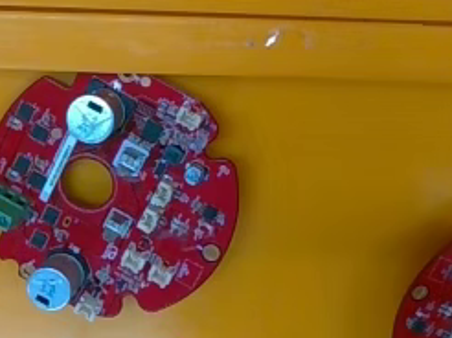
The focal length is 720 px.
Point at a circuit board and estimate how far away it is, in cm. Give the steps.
Location: (166, 217)
Opposite edges: (1, 119), (221, 260)
Apparent size = √((221 − 1)² + (260 − 119)²) = 261 px
True size ≈ 9.2 cm
Distance from the camera = focal length × true size / apparent size = 720 × 9.2 / 261 = 25.4 cm
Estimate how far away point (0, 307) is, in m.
0.279
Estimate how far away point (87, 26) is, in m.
0.182
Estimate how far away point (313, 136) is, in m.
0.261
